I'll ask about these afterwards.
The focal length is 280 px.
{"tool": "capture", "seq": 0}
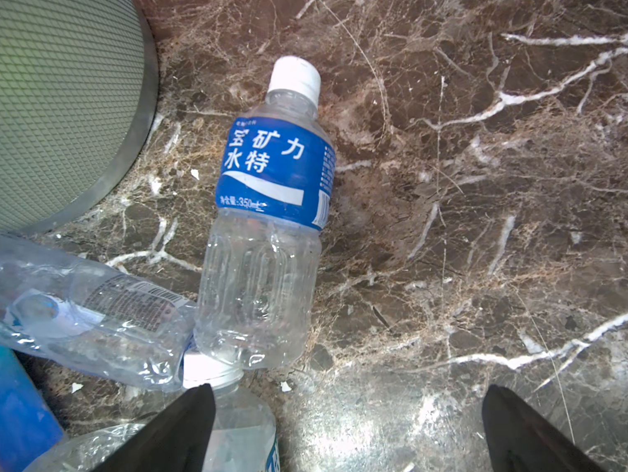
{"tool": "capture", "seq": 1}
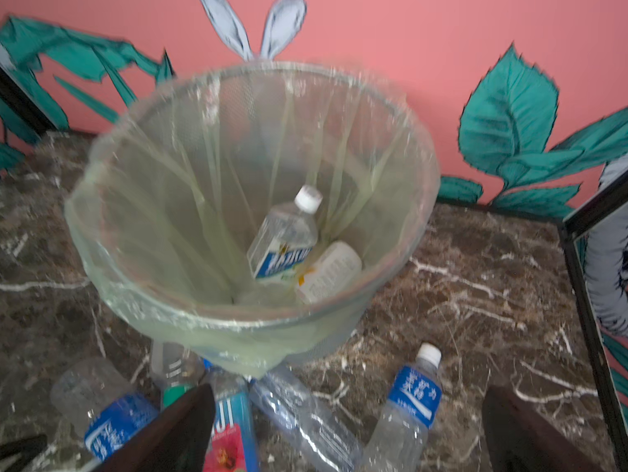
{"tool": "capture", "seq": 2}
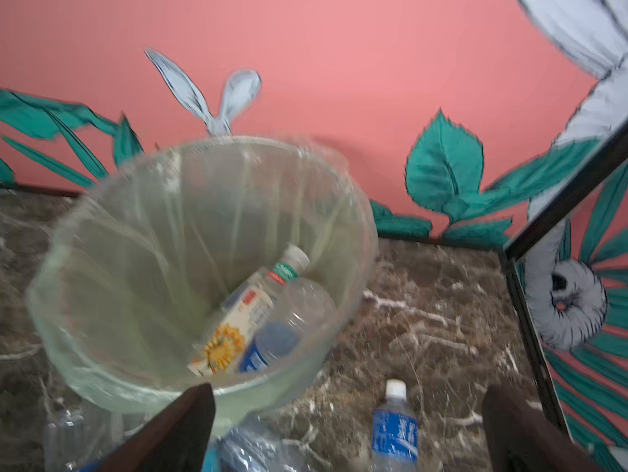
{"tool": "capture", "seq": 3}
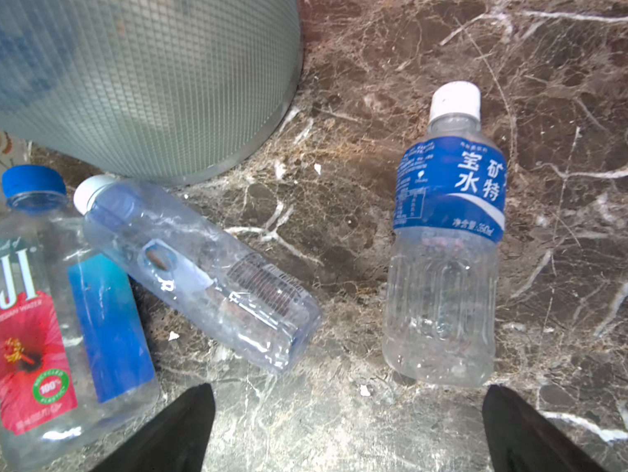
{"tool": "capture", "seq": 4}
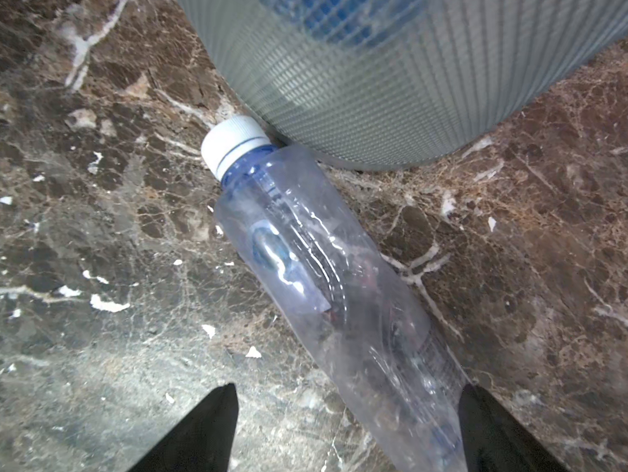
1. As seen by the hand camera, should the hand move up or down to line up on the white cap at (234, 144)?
Per the wrist feed, pointing the jaws at the white cap at (234, 144) needs a move up.
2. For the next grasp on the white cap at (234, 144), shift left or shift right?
Relative to the gripper, the white cap at (234, 144) is on the left.
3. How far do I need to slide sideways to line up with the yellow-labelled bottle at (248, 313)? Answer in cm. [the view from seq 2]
For the fingers to line up with the yellow-labelled bottle at (248, 313), the hand should shift 12.2 cm to the left.
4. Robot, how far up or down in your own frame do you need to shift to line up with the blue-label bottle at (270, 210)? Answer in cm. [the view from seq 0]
To line the gripper up with the blue-label bottle at (270, 210) in its own frame, it must move 3.8 cm up.
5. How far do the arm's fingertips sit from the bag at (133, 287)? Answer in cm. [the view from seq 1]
The separation between the fingertips and the bag at (133, 287) measures 14.7 cm.
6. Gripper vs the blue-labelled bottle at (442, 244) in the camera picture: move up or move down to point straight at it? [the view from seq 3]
To aim directly at the blue-labelled bottle at (442, 244), the end effector must shift, in its own camera frame, up.
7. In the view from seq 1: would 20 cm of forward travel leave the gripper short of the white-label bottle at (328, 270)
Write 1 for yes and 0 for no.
1
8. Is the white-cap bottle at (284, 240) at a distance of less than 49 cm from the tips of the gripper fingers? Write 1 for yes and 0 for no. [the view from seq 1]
1
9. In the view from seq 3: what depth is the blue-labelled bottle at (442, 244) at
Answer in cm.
The z-distance from the camera to the blue-labelled bottle at (442, 244) is 14.6 cm.
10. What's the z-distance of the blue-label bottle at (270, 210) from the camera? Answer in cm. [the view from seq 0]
Along the camera's viewing axis, the blue-label bottle at (270, 210) is 14.0 cm out.
